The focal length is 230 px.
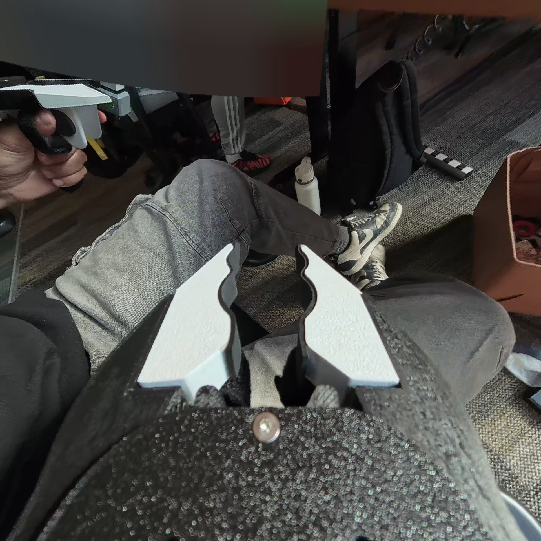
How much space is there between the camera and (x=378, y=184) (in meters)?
0.905

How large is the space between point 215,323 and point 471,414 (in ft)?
2.691

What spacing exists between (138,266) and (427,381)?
12.84 inches

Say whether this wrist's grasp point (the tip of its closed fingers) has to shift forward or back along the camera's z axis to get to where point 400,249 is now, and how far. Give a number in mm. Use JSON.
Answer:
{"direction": "forward", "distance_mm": 707}

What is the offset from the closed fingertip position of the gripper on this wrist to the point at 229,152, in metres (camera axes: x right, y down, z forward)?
(-0.211, -0.595, 1.022)

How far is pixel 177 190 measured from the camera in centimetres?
33.8

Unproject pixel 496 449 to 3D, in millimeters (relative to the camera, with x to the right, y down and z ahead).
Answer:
(543, 430, 544)

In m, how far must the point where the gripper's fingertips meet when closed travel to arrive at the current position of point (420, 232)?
0.932

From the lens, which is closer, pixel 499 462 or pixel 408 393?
pixel 408 393

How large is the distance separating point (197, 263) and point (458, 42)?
2194mm

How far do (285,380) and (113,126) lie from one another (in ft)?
3.863

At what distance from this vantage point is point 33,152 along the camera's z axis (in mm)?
273

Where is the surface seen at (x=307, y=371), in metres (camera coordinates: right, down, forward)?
(0.012, 0.033, 0.073)

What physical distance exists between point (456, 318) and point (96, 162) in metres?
1.330

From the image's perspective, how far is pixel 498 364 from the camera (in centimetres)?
18.8

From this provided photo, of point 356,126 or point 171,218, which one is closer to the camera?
point 171,218

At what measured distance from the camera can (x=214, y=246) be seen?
336 mm

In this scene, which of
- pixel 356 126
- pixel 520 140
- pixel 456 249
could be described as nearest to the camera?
pixel 356 126

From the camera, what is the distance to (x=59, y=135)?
26.5cm

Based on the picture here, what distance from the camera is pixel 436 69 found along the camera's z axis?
1353 millimetres

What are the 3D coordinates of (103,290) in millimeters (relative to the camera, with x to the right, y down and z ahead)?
(-211, 25, 287)

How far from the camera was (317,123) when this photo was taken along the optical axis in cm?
107.3

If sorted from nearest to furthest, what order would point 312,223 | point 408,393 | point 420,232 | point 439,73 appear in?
point 408,393, point 312,223, point 420,232, point 439,73

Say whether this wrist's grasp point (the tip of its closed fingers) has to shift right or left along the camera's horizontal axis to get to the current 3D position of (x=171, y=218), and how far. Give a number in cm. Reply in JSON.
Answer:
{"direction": "left", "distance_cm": 13.8}

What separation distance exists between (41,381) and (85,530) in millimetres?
207

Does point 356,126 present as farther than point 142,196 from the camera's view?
Yes

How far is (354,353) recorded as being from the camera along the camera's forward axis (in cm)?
6.9
